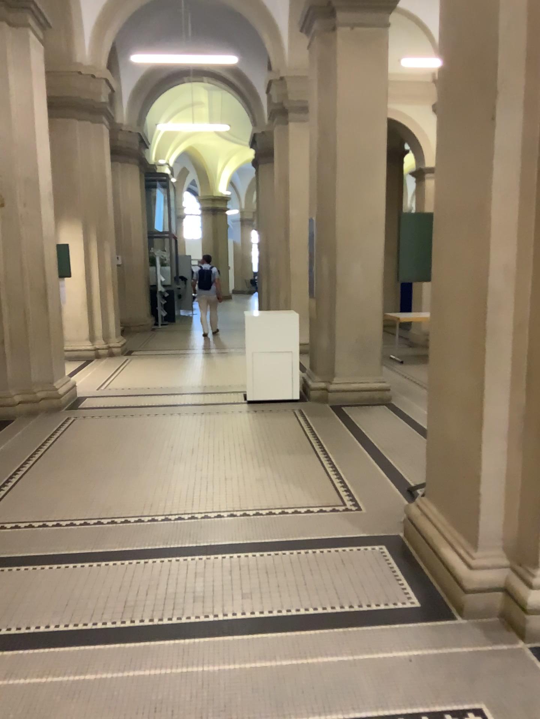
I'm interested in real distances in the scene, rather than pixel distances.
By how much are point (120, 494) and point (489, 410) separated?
2.52 meters

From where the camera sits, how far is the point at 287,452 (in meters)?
4.78

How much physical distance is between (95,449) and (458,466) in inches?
122

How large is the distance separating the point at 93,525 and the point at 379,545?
65.7 inches

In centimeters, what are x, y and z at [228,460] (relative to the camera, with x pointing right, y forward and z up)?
(-32, 462, -85)

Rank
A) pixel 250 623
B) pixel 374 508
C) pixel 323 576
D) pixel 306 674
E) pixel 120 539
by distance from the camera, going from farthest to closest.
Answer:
pixel 374 508
pixel 120 539
pixel 323 576
pixel 250 623
pixel 306 674

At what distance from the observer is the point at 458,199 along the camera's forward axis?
9.02ft

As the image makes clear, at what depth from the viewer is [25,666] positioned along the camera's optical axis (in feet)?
7.48

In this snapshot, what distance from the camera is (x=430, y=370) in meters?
3.08

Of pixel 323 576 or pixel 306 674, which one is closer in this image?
pixel 306 674

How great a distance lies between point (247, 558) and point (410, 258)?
192 centimetres

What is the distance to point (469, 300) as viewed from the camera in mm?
2656

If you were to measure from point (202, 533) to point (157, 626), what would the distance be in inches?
35.2

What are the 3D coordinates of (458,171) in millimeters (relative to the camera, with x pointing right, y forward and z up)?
(872, 2734, 830)

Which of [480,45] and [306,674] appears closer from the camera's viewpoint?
[306,674]

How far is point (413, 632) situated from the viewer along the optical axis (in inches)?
96.5

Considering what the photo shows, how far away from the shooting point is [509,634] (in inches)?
95.8

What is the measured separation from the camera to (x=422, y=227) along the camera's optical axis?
3.47 metres

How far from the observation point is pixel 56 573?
9.77 feet

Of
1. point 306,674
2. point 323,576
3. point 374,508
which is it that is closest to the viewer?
point 306,674

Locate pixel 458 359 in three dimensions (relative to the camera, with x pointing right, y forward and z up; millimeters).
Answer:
(893, 2799, -37)

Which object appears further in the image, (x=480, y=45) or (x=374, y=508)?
(x=374, y=508)

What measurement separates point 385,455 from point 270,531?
1546 mm
